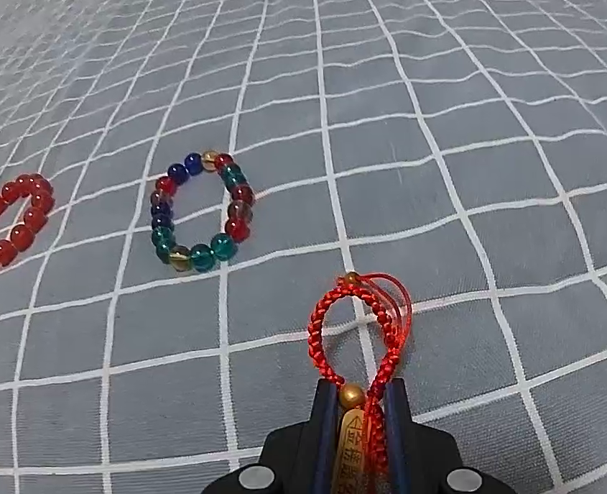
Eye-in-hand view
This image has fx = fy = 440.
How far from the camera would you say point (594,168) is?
17.1 centimetres
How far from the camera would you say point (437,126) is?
20.5 centimetres
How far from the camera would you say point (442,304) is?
14.7 centimetres
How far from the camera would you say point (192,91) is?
28.0 centimetres
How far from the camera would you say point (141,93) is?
29.9 centimetres
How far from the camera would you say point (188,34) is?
36.5 centimetres
